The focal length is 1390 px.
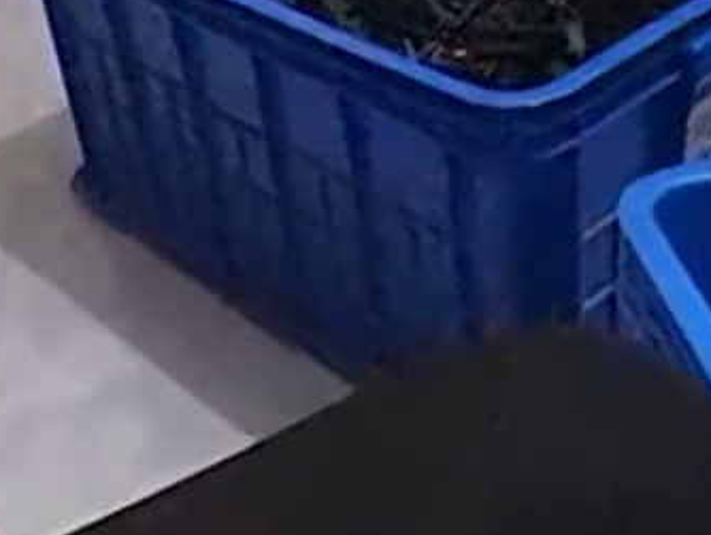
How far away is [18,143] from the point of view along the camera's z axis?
134.2 cm

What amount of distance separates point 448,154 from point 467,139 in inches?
0.71

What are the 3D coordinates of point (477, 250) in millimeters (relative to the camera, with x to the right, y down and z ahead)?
(75, -10, 848)

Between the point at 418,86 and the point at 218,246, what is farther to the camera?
the point at 218,246

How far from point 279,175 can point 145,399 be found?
240 millimetres

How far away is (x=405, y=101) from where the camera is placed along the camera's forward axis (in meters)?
0.827

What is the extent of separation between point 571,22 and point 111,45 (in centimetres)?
35.0

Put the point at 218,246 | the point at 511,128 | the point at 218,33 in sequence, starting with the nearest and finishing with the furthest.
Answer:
1. the point at 511,128
2. the point at 218,33
3. the point at 218,246

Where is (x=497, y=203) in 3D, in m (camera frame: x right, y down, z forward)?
(0.084, -0.038, 0.823)

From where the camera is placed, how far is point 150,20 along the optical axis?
1.005 meters

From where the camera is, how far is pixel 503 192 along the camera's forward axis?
0.821 metres

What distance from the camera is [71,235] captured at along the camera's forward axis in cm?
124.0

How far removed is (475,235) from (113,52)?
0.376 m

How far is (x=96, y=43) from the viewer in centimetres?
109.0

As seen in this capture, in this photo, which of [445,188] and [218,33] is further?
[218,33]

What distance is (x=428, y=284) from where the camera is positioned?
89.0 centimetres

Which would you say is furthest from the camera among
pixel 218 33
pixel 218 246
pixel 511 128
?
pixel 218 246

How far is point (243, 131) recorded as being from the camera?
0.970 m

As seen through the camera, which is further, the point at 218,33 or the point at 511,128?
the point at 218,33

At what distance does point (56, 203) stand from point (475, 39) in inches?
17.31

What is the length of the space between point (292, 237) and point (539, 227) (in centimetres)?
22.3

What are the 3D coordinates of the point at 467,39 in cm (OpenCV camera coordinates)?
(8.5, -17.4, 105.7)

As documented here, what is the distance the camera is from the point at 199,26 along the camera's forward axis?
0.962 m
